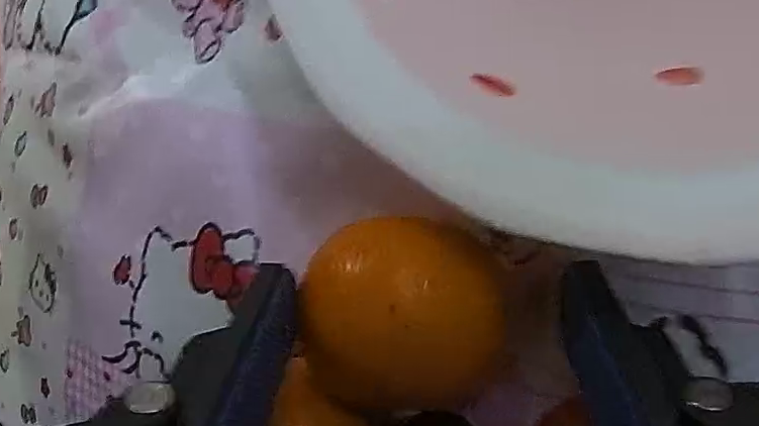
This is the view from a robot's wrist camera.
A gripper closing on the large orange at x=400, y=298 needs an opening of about 3.7 cm.
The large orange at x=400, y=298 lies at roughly 10.5 cm from the camera.
